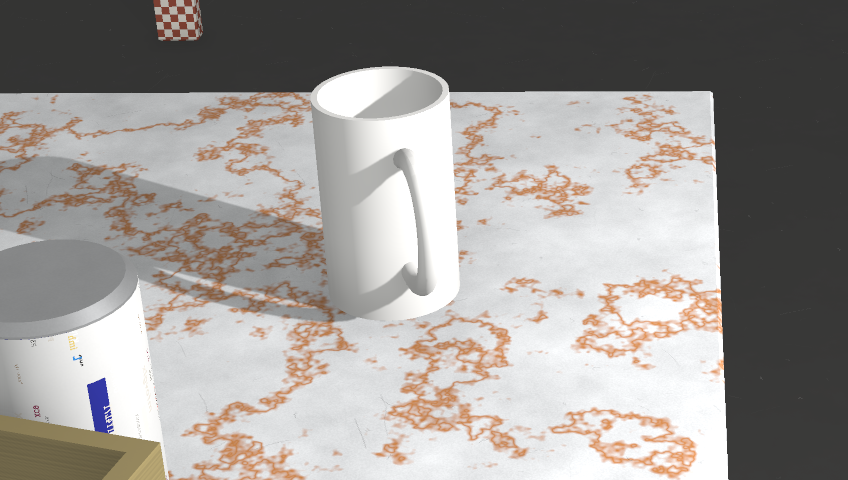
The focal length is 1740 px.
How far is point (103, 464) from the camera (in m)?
0.630
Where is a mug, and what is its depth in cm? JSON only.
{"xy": [387, 191], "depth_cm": 81.2}
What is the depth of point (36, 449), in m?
0.639
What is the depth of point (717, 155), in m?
2.435
